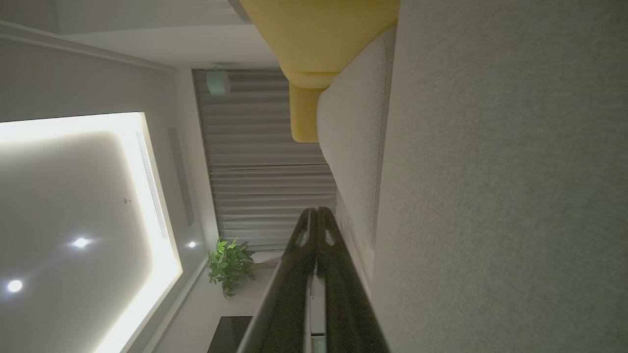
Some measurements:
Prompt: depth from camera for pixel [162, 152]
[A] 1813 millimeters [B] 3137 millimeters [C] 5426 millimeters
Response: [B]

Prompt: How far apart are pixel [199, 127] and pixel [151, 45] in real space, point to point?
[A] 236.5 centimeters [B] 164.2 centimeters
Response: [B]

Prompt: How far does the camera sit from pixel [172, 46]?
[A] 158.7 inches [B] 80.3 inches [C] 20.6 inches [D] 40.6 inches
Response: [B]

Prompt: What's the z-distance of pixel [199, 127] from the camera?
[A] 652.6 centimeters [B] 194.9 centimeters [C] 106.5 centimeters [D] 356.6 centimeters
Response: [D]

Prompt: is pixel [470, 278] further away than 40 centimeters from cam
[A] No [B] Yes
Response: [A]

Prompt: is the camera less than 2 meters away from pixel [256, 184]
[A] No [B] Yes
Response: [A]

